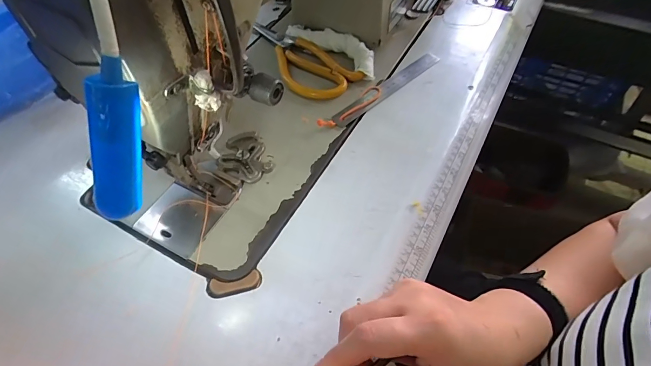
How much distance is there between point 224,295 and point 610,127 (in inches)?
60.25

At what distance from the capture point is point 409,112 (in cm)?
42.9

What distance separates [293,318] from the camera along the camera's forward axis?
0.290 m

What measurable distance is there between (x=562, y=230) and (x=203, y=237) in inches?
39.47

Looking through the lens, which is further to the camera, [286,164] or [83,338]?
[286,164]

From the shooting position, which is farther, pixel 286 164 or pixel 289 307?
pixel 286 164

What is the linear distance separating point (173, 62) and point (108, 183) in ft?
0.248

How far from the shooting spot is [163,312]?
0.294 m

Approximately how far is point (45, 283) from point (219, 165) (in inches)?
6.67

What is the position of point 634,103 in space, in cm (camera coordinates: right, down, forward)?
(106.4, -27.2, 131.8)

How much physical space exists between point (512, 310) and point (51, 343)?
33.7 cm

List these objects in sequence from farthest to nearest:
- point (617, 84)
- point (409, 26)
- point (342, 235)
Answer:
point (617, 84)
point (409, 26)
point (342, 235)

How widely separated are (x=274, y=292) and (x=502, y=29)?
1.515 ft

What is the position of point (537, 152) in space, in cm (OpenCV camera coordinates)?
(65.8, -9.5, 118.8)

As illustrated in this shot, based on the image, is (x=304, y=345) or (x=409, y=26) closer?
(x=304, y=345)

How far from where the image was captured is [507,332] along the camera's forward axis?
25.1 centimetres

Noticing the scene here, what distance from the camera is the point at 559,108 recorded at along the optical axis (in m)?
1.398

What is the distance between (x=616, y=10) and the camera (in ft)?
2.114

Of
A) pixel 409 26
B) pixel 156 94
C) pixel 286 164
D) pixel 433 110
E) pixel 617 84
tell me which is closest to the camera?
pixel 156 94

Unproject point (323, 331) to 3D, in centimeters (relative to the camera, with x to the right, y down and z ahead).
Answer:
(-0.1, 11.0, 28.4)

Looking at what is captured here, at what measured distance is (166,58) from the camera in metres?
0.208

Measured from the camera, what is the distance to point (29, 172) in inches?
13.93

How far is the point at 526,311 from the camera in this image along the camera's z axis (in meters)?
0.275
